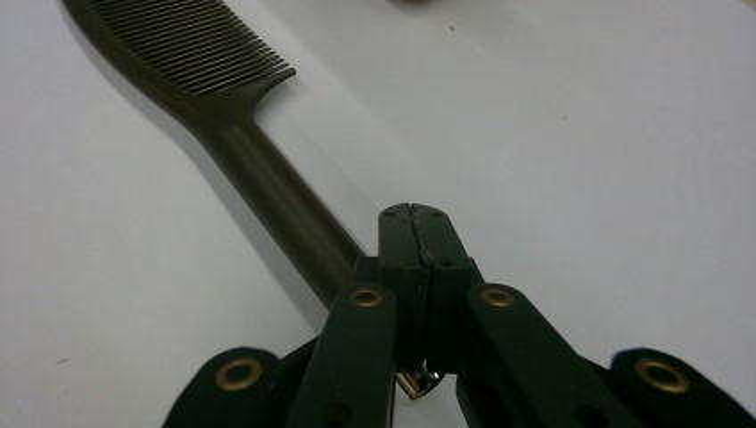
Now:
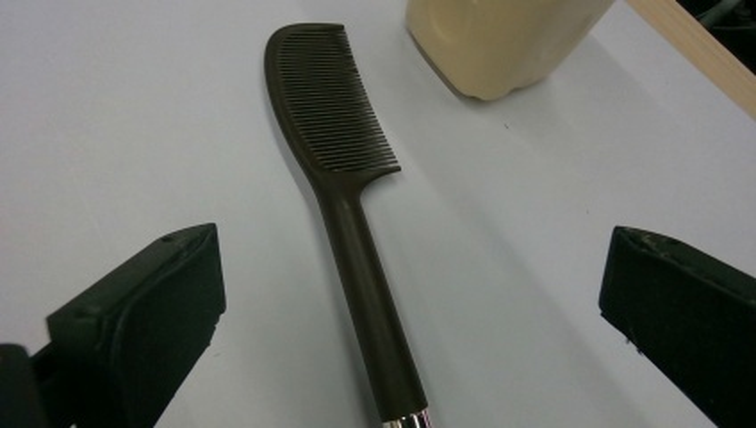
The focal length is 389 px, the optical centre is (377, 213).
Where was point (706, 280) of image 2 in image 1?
on the gripper
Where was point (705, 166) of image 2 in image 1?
[693, 60]
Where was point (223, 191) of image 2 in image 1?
[60, 132]
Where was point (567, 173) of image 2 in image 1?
[532, 78]
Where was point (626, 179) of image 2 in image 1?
[604, 80]
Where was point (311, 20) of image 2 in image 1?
out of view
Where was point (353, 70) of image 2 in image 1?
out of view
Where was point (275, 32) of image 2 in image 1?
out of view
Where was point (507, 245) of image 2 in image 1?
[464, 168]
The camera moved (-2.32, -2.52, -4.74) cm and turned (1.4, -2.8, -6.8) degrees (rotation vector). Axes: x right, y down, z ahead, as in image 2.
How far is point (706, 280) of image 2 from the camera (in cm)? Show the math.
In image 1: it moves with the camera, so can't triangulate
Depth by eye ~ 6.6 cm
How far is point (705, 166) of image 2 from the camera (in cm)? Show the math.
In image 1: (693, 60)
Lens distortion: small
With the camera's turn undone = (693, 60) rotated by (-1.4, 2.8, 6.8) degrees = (739, 105)
Shift in y = 105 - 166 = -61 px
Pixels from centre = 105 - 213 = -108 px
Depth = (focal length * move down - pixels from centre * move ahead) / shift = (389 * (-2.52) - (-108) * (-4.74)) / (-61) = (-980.28 - 511.92) / (-61) = -1492.2 / (-61) = 24.5 cm
